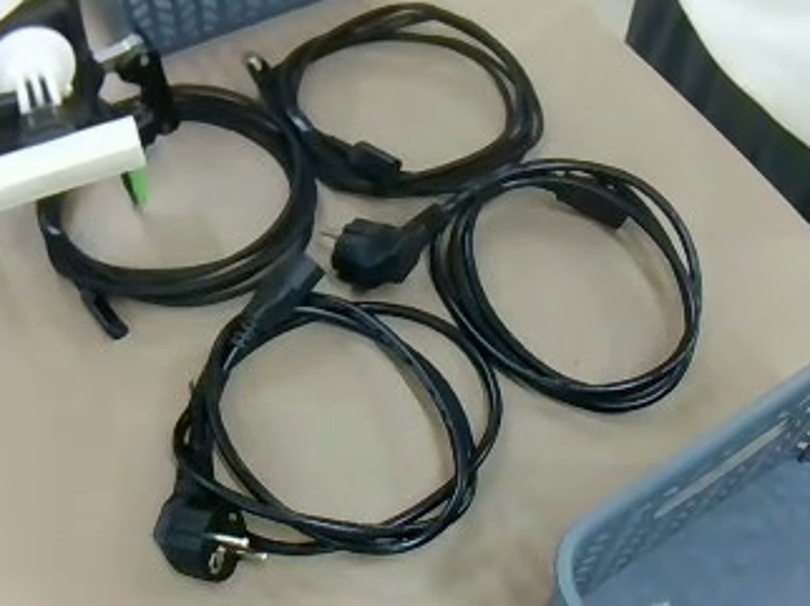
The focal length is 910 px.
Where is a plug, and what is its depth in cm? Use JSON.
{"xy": [199, 534], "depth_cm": 40.2}
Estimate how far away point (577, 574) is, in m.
0.338
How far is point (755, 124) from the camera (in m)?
0.598
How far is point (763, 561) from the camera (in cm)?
43.2
